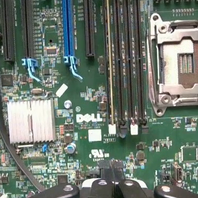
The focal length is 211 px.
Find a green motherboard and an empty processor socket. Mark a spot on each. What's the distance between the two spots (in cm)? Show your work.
Green motherboard: pixel (86, 148), depth ~ 21.7 cm
Empty processor socket: pixel (188, 65), depth ~ 21.0 cm
Gap across the image ~ 13.2 cm
Depth gap = 21.7 - 21.0 = 0.7 cm
Total distance = sqrt(gap across the image**2 + depth gap**2) = sqrt(13.2**2 + 0.7**2) = 13.2 cm
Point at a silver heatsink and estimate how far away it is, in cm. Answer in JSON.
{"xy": [30, 121], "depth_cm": 21.0}
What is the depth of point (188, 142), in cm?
21.5
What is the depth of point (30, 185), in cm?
21.9
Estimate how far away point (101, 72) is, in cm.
21.2
